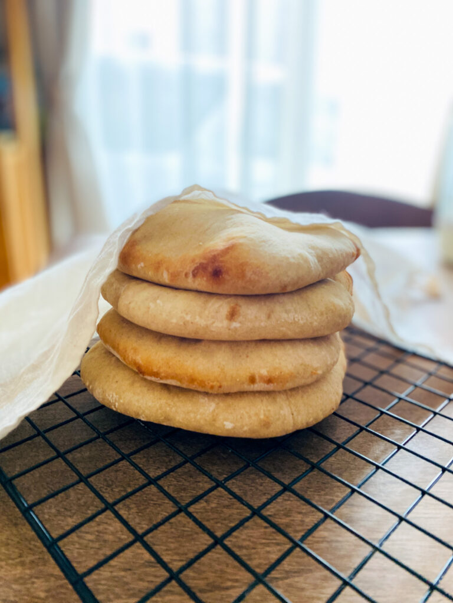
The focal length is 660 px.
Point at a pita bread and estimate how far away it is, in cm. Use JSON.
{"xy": [210, 405], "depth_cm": 40.3}
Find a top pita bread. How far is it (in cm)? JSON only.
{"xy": [230, 251], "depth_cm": 38.7}
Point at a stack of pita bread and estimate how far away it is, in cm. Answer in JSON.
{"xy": [223, 322], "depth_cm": 38.8}
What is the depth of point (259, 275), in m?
0.383
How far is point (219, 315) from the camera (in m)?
0.389
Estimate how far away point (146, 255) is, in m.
0.411
